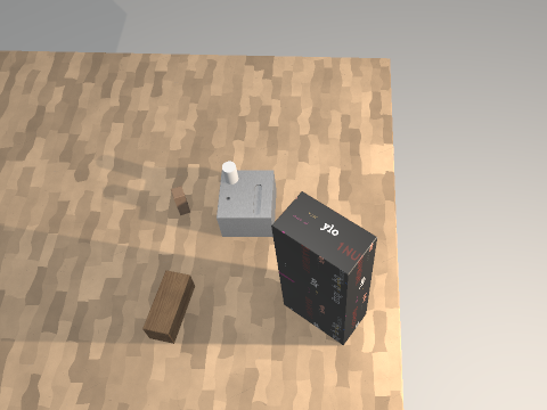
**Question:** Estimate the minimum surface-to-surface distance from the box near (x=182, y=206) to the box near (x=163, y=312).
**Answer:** 12 centimetres

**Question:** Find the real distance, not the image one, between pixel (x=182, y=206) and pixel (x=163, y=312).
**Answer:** 19 centimetres

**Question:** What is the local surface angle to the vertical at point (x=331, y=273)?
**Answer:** 0 degrees

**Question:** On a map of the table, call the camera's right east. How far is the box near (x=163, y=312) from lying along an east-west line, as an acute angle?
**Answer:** 75 degrees

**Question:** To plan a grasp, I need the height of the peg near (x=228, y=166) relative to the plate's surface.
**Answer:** 3 centimetres

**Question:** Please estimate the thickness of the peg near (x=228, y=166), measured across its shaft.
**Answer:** 2 centimetres

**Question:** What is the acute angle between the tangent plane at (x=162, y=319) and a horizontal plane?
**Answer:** 0 degrees

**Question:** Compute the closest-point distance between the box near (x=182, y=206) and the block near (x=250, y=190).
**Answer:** 6 centimetres

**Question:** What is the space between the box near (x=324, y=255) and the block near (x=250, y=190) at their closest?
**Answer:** 9 centimetres

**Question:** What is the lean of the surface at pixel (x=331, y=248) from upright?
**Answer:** 90 degrees

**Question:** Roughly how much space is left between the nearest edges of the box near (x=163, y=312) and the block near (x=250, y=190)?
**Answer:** 9 centimetres

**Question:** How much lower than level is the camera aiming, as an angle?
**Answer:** 58 degrees

